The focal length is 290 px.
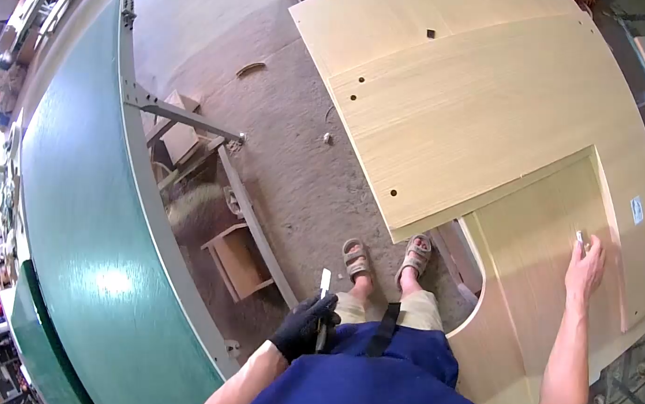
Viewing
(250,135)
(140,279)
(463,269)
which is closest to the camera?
(140,279)

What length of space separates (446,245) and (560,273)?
655 mm

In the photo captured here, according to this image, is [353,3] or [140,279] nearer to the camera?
[353,3]

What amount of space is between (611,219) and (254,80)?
167.1 cm

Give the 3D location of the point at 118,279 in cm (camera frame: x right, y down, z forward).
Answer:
(-60.5, 21.3, 66.3)

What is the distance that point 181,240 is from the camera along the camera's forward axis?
5.073 ft

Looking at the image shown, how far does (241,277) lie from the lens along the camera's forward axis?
127.9 centimetres

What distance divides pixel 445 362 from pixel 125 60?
1220 mm

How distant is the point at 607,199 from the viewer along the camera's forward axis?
0.390 metres

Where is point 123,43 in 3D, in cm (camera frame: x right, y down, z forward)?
(-72.4, -55.2, 72.0)

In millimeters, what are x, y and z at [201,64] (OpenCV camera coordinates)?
(-794, -866, 1581)

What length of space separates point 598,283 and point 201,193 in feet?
5.687

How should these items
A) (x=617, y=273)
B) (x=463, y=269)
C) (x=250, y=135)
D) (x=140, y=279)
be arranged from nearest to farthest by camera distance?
(x=617, y=273) → (x=140, y=279) → (x=463, y=269) → (x=250, y=135)

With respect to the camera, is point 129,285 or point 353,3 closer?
point 353,3

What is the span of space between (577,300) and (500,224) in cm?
22.4

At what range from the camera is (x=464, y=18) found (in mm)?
476

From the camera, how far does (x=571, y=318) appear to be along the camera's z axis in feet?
1.098

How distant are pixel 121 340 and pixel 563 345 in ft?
3.635

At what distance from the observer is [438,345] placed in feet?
1.605

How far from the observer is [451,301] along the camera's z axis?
49.36 inches

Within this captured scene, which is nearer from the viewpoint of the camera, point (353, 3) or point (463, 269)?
point (353, 3)

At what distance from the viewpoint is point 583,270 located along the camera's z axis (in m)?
0.366

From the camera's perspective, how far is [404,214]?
49.1 cm
